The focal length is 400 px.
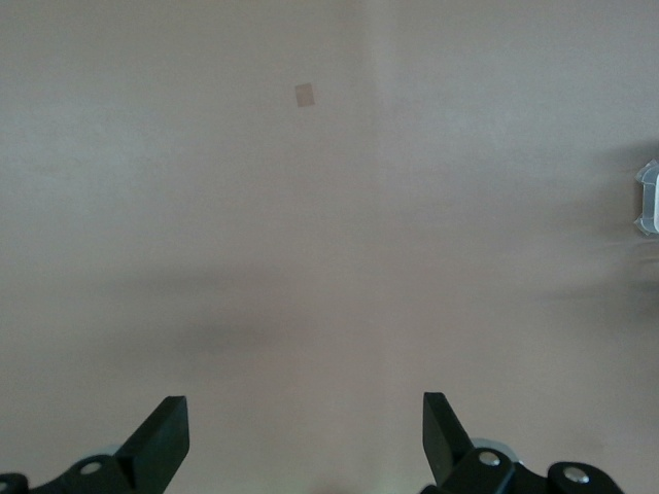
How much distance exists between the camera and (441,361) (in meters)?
0.62

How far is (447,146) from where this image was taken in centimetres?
56.2

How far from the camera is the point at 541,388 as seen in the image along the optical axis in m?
0.62

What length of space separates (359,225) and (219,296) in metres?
0.24

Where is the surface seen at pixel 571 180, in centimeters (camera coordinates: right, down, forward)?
(34.3, -10.2, 56.8)

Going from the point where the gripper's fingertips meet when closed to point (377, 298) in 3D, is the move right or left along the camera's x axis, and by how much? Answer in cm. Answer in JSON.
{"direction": "right", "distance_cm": 7.7}

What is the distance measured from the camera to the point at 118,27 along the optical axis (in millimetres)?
538

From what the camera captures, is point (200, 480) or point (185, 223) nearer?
point (185, 223)

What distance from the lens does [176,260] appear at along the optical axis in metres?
0.59

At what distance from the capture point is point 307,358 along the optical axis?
618 millimetres

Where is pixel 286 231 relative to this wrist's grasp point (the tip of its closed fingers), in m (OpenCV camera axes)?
(-0.057, -0.092, 0.420)

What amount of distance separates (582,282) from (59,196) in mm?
785

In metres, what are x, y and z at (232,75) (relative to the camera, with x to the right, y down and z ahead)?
(-0.139, -0.243, 0.548)

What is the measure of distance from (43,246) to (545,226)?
0.74 m

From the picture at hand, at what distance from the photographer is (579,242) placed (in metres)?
0.58

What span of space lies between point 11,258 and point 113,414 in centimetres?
28.6

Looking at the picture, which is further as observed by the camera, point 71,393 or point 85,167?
point 71,393

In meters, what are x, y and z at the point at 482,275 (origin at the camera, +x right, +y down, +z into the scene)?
(0.223, 0.036, 0.593)

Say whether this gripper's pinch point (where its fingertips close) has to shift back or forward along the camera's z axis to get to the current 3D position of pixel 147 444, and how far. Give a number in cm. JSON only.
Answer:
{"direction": "back", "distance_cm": 4.7}

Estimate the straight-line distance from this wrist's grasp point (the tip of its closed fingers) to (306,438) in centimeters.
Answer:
53.5

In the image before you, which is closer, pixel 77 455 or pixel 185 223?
pixel 185 223

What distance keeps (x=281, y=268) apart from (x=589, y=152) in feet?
1.54

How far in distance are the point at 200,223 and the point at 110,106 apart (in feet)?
0.67

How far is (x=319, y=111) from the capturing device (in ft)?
1.82

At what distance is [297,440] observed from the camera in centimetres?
64.2
